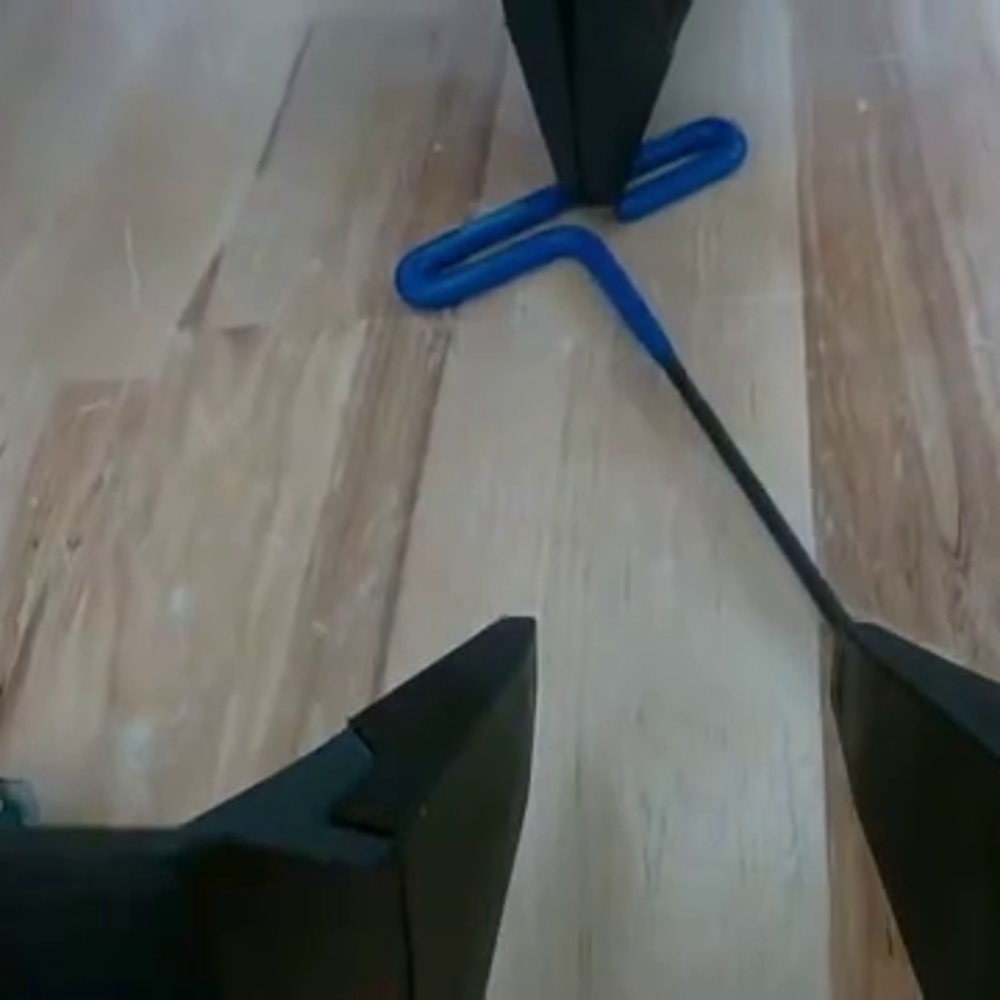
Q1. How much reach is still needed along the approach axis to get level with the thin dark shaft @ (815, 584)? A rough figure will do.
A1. 0.03 m

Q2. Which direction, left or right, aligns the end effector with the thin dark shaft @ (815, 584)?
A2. right

